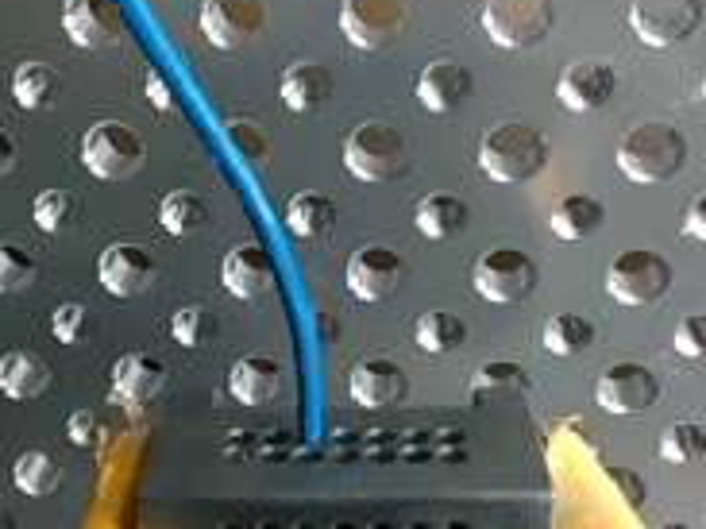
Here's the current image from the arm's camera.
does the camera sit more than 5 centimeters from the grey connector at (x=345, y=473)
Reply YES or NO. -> YES.
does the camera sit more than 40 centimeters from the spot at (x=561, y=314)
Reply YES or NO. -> NO.
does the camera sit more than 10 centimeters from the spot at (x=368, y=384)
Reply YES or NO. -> YES.
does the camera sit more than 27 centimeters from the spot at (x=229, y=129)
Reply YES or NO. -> NO.
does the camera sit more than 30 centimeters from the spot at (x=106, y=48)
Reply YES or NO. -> NO.
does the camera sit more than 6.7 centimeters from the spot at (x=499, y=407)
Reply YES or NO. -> YES.
